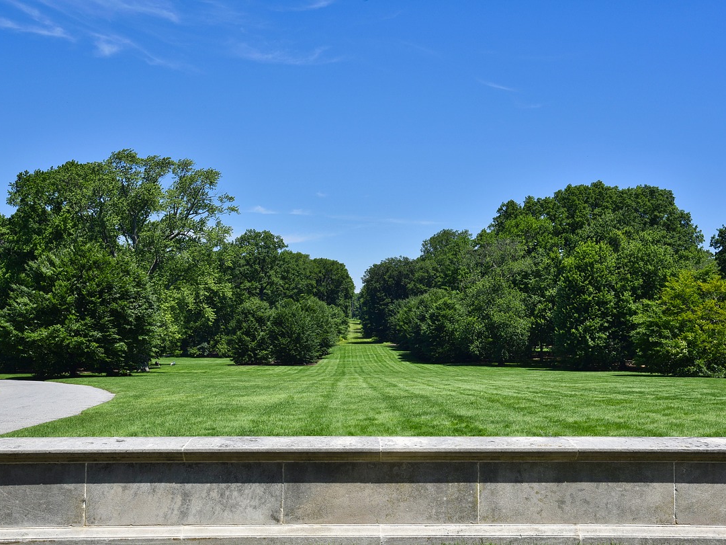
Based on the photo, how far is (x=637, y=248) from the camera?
45.7 metres

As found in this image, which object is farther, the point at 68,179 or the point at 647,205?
the point at 647,205

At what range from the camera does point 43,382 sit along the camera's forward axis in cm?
2657

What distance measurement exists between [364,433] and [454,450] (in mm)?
4699

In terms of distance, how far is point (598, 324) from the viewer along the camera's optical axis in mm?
42797

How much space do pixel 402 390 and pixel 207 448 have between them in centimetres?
1509

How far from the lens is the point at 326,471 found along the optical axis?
518 centimetres

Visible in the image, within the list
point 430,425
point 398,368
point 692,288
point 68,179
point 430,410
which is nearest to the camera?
point 430,425

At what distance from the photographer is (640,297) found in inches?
1756

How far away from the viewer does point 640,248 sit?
1790 inches

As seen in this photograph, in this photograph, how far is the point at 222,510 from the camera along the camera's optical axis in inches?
204

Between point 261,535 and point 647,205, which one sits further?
point 647,205

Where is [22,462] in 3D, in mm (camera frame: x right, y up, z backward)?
(-2853, -1593, -5066)

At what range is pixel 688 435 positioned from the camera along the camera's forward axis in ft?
29.4

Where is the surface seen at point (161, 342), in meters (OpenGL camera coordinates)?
(-12.92, -4.48, -38.83)

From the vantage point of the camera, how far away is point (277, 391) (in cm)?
1949

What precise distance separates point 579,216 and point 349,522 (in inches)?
2580

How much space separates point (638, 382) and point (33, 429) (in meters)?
20.8

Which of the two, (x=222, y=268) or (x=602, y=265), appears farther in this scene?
(x=222, y=268)

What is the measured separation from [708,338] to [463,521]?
29933mm

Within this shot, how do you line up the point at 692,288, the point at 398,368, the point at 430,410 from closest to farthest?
the point at 430,410
the point at 692,288
the point at 398,368

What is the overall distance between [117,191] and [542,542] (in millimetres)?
41909

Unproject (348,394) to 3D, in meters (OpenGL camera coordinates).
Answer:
(-0.44, -3.61, -17.92)
